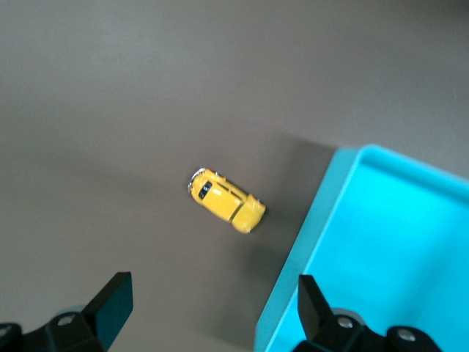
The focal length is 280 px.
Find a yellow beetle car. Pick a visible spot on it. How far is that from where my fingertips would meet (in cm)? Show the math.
Where the fingertips would meet: pixel (217, 280), depth ≈ 16.4 cm
Yellow beetle car: pixel (210, 190), depth ≈ 36.7 cm
Forward = object depth − fingertip depth = 36.7 − 16.4 = 20.3 cm
Right of the fingertips ≈ -2.2 cm
Down from the fingertips ≈ -4.3 cm
Total distance = √(forward² + right² + down²) = √(20.3² + (-2.2)² + (-4.3)²) = 20.9 cm
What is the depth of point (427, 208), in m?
0.394
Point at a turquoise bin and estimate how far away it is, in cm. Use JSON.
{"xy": [382, 242], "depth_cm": 40.5}
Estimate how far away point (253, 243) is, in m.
0.414
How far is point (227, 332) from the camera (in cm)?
44.0
